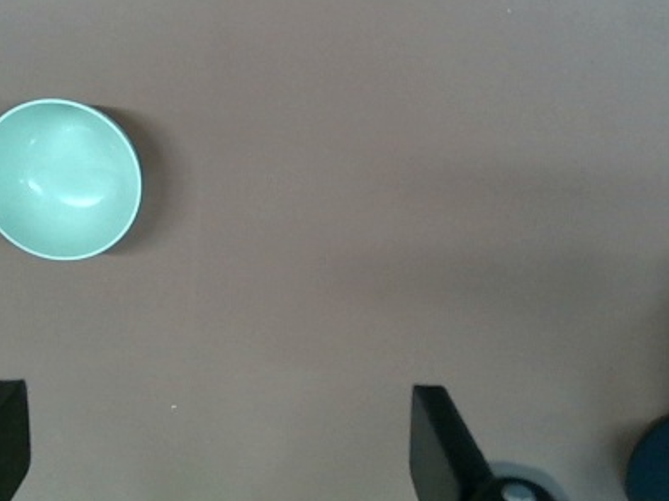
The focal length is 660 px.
> left or right of the gripper, the green bowl near (55,167)?
With respect to the fingers, the green bowl near (55,167) is located on the left.
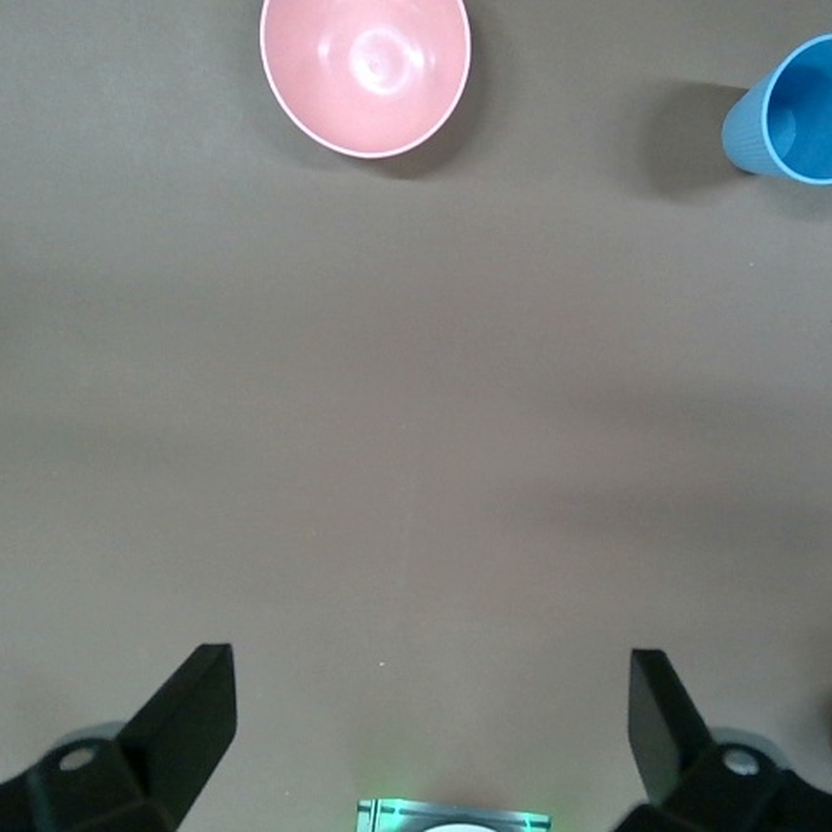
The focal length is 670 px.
> left or right of the gripper, the pink bowl near (368,73)?
With respect to the fingers, the pink bowl near (368,73) is located on the left.
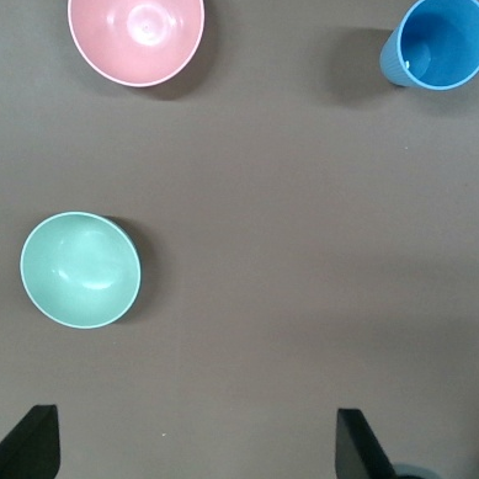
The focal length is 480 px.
> left or right of the gripper, the green bowl near (78,261)?
With respect to the fingers, the green bowl near (78,261) is located on the left.
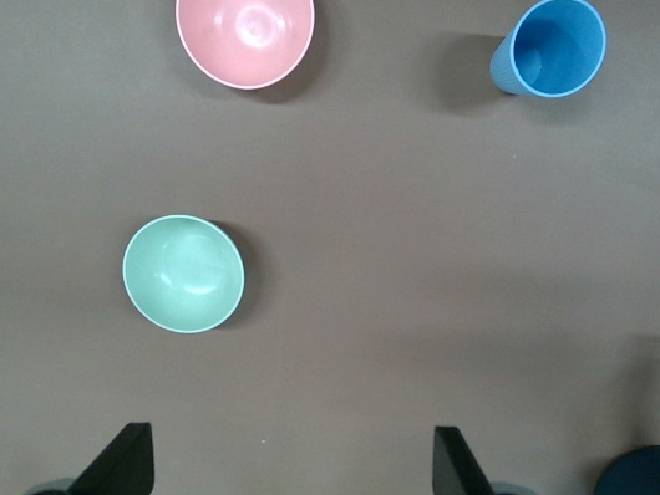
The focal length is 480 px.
> left or right of the gripper, the green bowl near (183,266)?
With respect to the fingers, the green bowl near (183,266) is located on the left.
